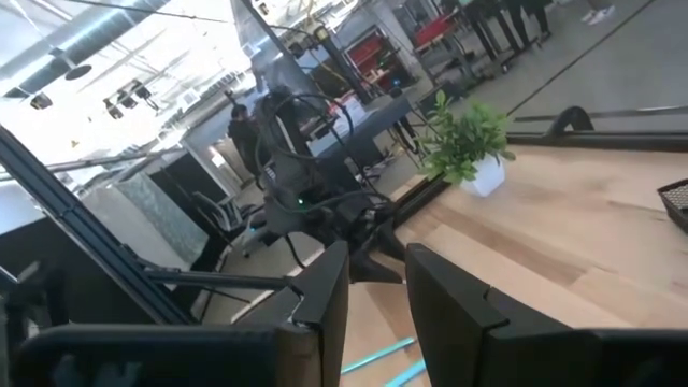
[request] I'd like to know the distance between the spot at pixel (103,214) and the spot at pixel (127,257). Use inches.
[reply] 137.8 inches.
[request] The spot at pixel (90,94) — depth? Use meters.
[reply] 3.670 meters.
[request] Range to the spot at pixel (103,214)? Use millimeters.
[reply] 3468 millimeters.
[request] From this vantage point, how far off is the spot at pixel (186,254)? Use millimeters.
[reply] 4163 millimeters.
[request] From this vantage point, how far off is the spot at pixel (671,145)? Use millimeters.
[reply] 418 millimeters.
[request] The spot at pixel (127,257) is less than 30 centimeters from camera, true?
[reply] No.
